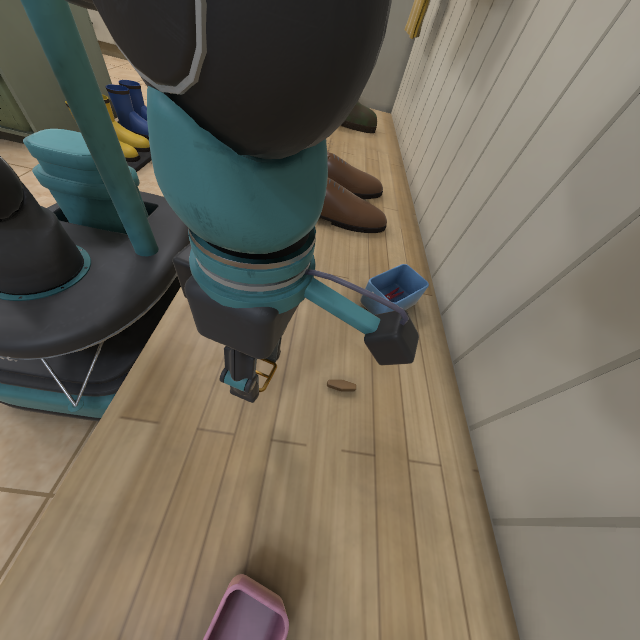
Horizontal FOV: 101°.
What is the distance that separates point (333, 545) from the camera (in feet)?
0.847

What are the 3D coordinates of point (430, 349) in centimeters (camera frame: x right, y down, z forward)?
(18.1, 4.8, 43.0)

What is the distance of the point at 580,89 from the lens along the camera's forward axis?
286 mm

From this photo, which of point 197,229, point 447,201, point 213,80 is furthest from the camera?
point 447,201

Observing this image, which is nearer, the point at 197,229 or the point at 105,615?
the point at 197,229

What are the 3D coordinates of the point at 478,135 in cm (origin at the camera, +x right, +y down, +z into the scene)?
(28.3, -32.9, 46.9)

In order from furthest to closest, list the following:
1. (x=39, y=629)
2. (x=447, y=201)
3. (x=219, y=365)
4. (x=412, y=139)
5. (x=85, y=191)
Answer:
(x=412, y=139)
(x=85, y=191)
(x=447, y=201)
(x=219, y=365)
(x=39, y=629)

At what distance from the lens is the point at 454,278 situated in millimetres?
459

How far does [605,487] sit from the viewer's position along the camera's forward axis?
0.201m

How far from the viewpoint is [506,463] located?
28.9 cm

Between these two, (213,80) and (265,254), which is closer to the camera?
(213,80)

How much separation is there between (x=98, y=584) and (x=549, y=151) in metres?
0.623

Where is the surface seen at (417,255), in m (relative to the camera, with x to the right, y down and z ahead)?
(0.217, -0.144, 0.585)

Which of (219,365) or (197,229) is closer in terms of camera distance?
(197,229)

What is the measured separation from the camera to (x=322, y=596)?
0.772 ft

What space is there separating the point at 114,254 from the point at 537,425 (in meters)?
0.814

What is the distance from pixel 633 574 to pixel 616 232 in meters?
0.255

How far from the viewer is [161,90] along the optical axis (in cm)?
6.8

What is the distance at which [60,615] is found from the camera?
20.3 cm

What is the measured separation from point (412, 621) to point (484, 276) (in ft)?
1.302

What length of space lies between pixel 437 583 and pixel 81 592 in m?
0.311

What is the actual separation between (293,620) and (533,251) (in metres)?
0.439

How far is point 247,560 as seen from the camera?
0.789 feet
